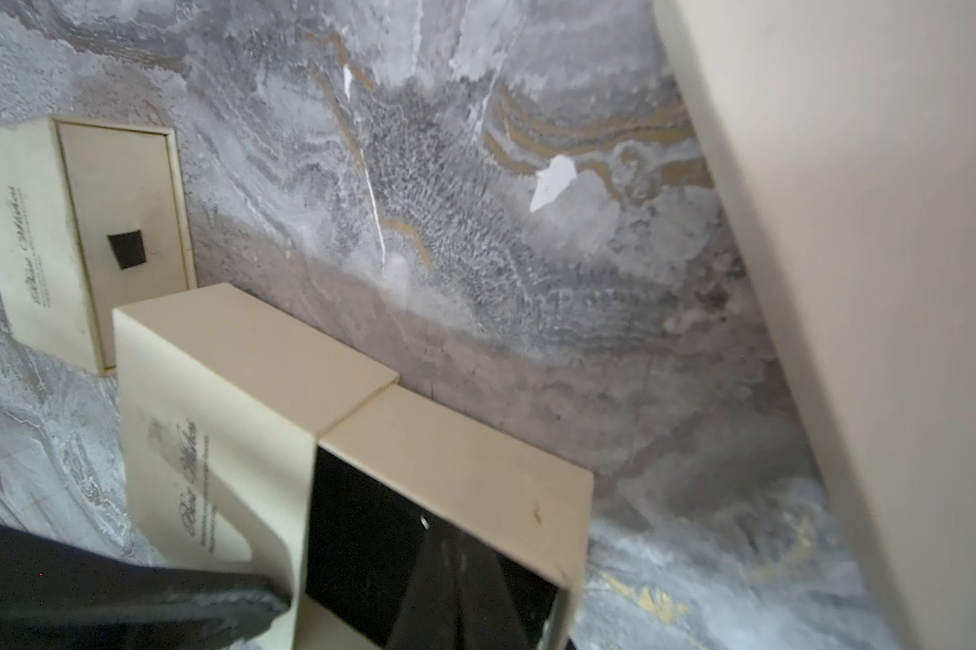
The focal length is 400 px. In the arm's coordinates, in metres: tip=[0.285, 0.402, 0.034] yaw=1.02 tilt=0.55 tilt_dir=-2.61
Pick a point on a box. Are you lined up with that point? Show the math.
Box: pixel (75, 183)
Where the gripper would land: (495, 477)
Error right in the image: about -0.131 m
Error up in the image: about 0.074 m
Image right, in the arm's axes = (cos(yaw), sin(yaw)) = (cos(1.02), sin(1.02)) = (0.523, 0.852)
Image up, in the arm's axes = (-sin(yaw), cos(yaw)) = (-0.852, 0.523)
Move = error right * image right + error up * image up = -0.131 * (0.523, 0.852) + 0.074 * (-0.852, 0.523) = (-0.132, -0.073) m
New position = tip + move = (0.285, 0.402) + (-0.132, -0.073) = (0.153, 0.329) m
Length of the move = sqrt((-0.132)^2 + (-0.073)^2) = 0.151 m
Lined up (within 0.02 m)? 0.151 >= 0.02, so no
